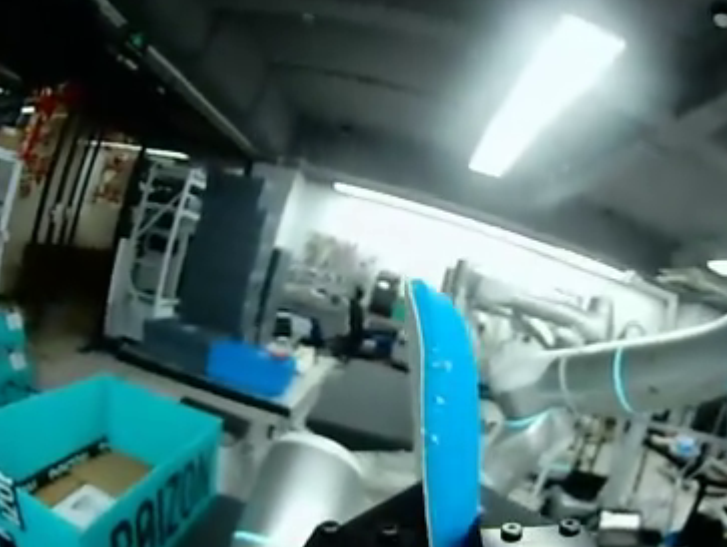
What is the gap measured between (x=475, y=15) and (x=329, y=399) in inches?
92.20

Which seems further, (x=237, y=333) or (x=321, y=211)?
(x=321, y=211)

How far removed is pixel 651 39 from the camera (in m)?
1.69

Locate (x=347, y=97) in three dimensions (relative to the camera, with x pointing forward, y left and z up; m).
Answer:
(3.994, 0.220, 1.761)

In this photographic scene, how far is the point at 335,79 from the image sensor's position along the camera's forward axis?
3.74 meters

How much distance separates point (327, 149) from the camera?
487.4 centimetres

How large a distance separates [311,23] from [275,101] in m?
1.70

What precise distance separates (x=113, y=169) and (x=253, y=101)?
5.460 ft

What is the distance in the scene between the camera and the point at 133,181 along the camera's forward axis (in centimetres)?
394.2

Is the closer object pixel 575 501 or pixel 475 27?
pixel 575 501

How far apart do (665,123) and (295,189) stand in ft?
12.91

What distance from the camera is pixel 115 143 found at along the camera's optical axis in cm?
385.8

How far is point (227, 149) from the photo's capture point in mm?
4825

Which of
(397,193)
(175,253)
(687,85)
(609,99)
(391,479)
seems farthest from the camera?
(397,193)

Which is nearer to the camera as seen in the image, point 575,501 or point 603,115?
point 575,501

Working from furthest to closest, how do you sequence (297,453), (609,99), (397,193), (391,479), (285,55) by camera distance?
(397,193) > (285,55) > (609,99) > (391,479) > (297,453)

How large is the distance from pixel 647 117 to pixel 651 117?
0.131 feet

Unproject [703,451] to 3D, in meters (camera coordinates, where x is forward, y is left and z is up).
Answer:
(1.486, -1.700, -0.867)

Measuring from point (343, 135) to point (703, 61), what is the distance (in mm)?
3888

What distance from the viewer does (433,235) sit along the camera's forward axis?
182.74 inches

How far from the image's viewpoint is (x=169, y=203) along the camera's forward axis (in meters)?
3.99

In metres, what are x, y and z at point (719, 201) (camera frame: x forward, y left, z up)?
(2.666, -2.980, 0.768)

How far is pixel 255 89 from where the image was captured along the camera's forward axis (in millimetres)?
4172
